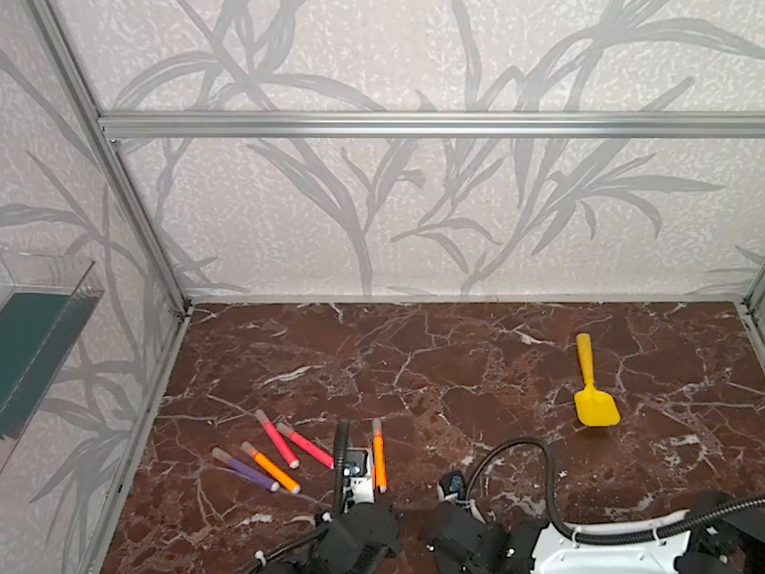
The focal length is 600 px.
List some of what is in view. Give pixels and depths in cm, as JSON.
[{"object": "orange highlighter lone", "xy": [292, 485], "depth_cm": 96.4}, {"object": "purple highlighter", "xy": [221, 456], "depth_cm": 100.1}, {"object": "yellow plastic scoop", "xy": [595, 407], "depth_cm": 106.0}]
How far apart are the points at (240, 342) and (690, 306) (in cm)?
90.7
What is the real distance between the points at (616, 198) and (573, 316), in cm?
24.4
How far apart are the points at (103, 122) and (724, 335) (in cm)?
116.1
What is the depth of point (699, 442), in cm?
103.1
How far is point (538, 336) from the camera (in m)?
1.182
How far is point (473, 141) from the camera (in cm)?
101.7
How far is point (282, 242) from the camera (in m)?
1.172
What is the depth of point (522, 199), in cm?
110.6
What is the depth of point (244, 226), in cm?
114.3
